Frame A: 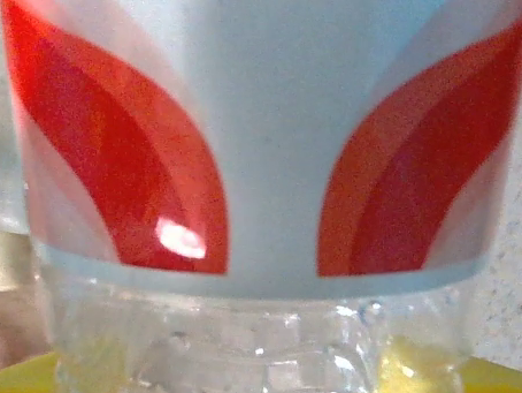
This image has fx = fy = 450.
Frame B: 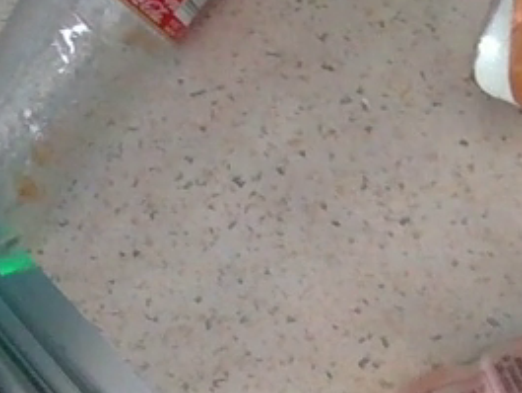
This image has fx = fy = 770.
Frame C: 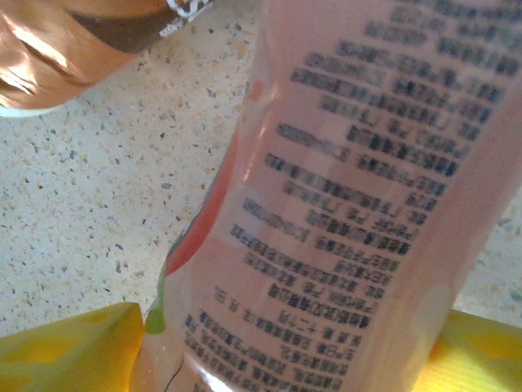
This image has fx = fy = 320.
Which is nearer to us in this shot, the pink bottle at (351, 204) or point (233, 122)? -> pink bottle at (351, 204)
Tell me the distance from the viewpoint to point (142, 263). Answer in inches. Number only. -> 5.5
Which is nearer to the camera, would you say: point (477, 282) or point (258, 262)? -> point (258, 262)
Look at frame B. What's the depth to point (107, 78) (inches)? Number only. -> 12.3
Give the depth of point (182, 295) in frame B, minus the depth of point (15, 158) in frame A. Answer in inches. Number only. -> 5.4
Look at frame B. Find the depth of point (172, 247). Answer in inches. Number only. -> 12.4
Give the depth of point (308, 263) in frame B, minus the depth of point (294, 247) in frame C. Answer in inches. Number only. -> 9.4
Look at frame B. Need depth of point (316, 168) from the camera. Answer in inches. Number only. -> 11.9
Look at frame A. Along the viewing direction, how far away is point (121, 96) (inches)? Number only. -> 2.6
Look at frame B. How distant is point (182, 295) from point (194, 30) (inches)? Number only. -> 4.4
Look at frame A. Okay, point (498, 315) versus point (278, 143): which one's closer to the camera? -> point (278, 143)
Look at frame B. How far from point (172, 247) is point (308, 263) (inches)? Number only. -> 2.3
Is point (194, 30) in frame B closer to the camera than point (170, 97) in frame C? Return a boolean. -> False
